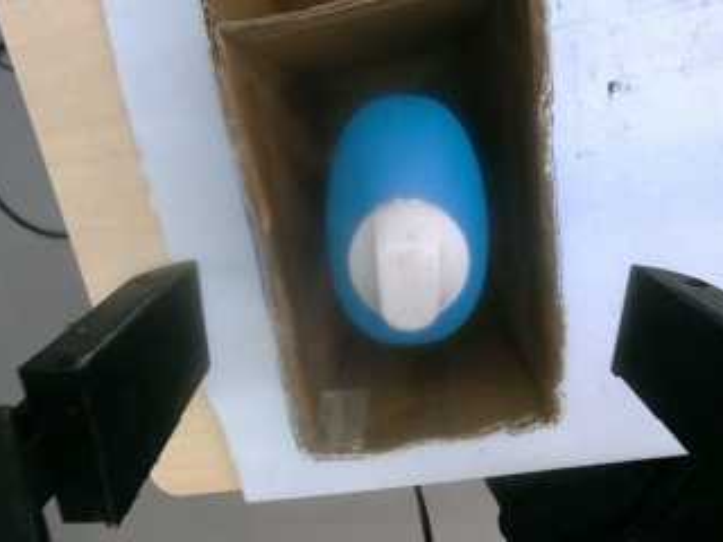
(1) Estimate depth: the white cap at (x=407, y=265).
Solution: 12.3 centimetres
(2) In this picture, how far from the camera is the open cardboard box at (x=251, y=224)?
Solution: 16.6 centimetres
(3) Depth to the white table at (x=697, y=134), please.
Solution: 29.5 centimetres
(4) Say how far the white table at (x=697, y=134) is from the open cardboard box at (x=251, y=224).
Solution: 28.1 centimetres
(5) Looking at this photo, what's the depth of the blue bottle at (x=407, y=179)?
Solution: 14.4 centimetres
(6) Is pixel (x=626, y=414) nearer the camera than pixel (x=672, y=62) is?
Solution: no
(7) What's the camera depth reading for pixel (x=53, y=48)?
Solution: 33.6 centimetres
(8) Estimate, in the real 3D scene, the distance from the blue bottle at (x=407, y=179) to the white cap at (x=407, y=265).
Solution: 3.3 centimetres
